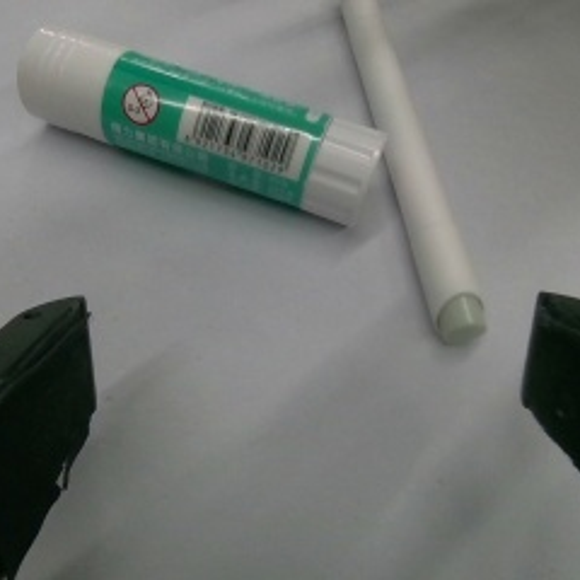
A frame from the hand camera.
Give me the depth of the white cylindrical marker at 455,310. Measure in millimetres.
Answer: Somewhere near 121 mm.
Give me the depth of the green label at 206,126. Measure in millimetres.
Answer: Somewhere near 130 mm.
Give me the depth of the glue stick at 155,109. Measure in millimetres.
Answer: Somewhere near 132 mm.
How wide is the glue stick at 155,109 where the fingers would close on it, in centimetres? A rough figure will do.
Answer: Around 2 cm across.
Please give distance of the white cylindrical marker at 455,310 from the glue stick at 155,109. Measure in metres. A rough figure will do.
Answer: Close to 0.09 m.
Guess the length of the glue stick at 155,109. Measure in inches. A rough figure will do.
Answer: I'd put the glue stick at 155,109 at 4 in.
